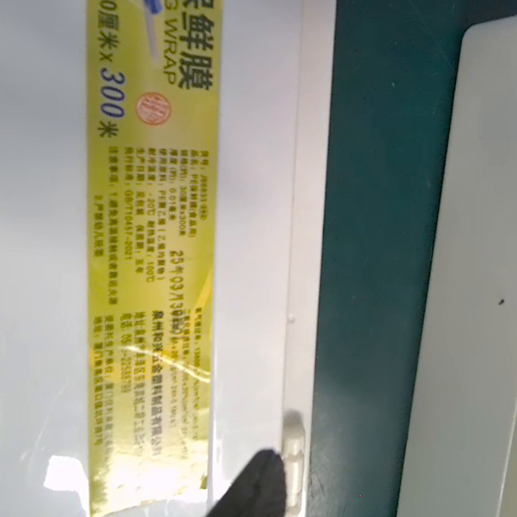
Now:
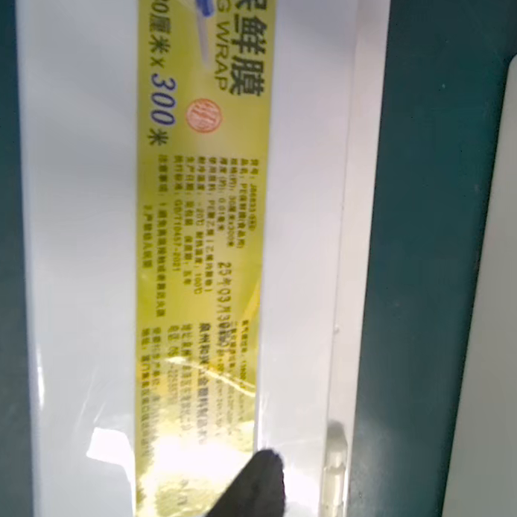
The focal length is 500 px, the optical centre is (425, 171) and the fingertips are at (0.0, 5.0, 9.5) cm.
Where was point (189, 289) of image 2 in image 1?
[141, 277]
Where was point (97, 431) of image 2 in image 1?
[50, 422]
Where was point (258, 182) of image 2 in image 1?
[208, 173]
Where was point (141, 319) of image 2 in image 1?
[94, 307]
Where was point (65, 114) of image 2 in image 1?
[15, 106]
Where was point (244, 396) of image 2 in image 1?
[199, 383]
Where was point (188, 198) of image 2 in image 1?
[138, 188]
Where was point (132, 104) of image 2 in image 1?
[81, 97]
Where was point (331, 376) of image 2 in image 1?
[287, 365]
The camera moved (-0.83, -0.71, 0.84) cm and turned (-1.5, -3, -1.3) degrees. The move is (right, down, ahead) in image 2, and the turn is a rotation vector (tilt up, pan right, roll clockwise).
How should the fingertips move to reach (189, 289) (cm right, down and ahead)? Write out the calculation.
In image 1: (141, 277)
Lens distortion: small
Without the rotation = (141, 277) rotated by (1.5, 3, 1.3) degrees = (174, 255)
Disparity in y = 255 - 289 = -34 px
Pixels from centre = 255 - 171 = 84 px
Depth = (focal length * move down - pixels from centre * move ahead) / disparity = (500 * (-0.71) - 84 * 0.84) / (-34) = (-355 - 70.56) / (-34) = -425.56 / (-34) = 12.5 cm
Right of the camera ≈ -5.9 cm
Down from the camera ≈ 2.7 cm
From the fingertips = (right, down, depth) - fingertips = (-5.9, 2.7, 12.5) - (0.0, 5.0, 9.5) = (-5.9, -2.3, 3.0) cm
Between the fingers? no
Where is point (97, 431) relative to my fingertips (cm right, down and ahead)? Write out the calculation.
In image 1: (50, 422)
Lens distortion: small
Without the rotation = (50, 422) rotated by (1.5, 3, 1.3) degrees = (88, 389)
Disparity in y = 389 - 431 = -42 px
Pixels from centre = 389 - 171 = 218 px
Depth = (focal length * move down - pixels from centre * move ahead) / disparity = (500 * (-0.71) - 218 * 0.84) / (-42) = (-355 - 183.12) / (-42) = -538.12 / (-42) = 12.8 cm
Right of the camera ≈ -8.4 cm
Down from the camera ≈ 6.2 cm
From the fingertips = (right, down, depth) - fingertips = (-8.4, 6.2, 12.8) - (0.0, 5.0, 9.5) = (-8.4, 1.2, 3.3) cm
Between the fingers? no
